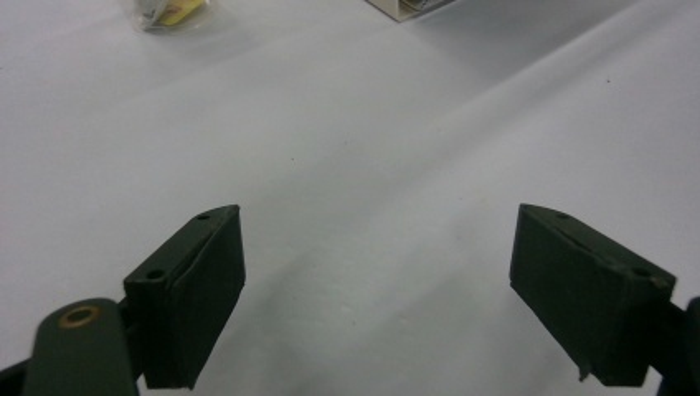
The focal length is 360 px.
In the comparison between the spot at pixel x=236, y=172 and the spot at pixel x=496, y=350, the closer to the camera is the spot at pixel x=496, y=350.
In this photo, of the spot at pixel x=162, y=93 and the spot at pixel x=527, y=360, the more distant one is the spot at pixel x=162, y=93.
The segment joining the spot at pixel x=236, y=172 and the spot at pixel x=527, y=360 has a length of 12.1 cm.
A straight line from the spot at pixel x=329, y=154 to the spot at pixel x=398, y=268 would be 5.6 cm long.
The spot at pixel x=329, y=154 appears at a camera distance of 14.9 cm.
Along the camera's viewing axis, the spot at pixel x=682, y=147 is 15.4 cm out.
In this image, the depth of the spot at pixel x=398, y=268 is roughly 12.3 cm.
